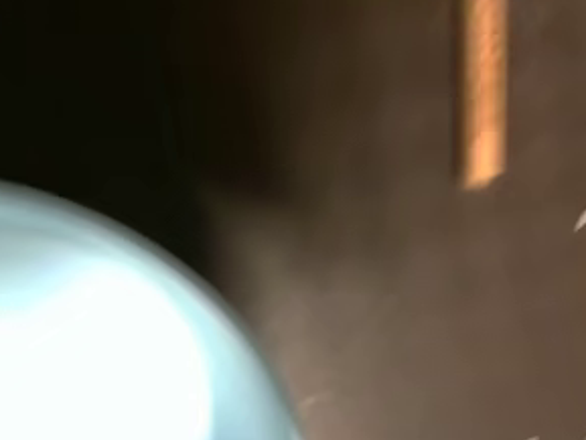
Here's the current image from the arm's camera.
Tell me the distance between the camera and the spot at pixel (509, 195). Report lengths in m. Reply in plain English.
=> It's about 0.159m away.
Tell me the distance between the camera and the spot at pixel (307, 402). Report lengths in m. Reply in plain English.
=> It's about 0.155m away.
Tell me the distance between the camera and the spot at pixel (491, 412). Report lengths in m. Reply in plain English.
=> It's about 0.169m away.
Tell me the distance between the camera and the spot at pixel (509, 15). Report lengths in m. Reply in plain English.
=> It's about 0.151m away.
